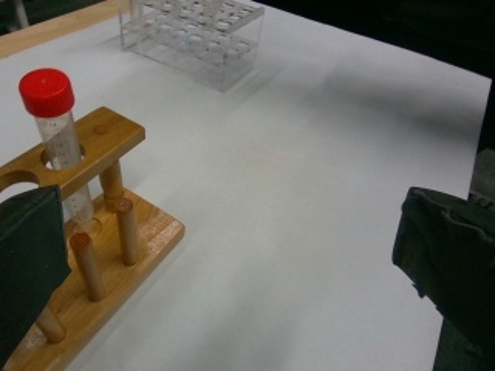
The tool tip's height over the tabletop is 122 millimeters.
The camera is 210 millimeters above the tabletop.
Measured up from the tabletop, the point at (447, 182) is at 0 millimeters.
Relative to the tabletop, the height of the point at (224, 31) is 67 millimeters.
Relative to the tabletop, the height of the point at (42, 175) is 86 millimeters.
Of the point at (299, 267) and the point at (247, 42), the point at (299, 267) is lower.
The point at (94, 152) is 85 millimeters above the tabletop.
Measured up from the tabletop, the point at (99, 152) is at 85 millimeters.
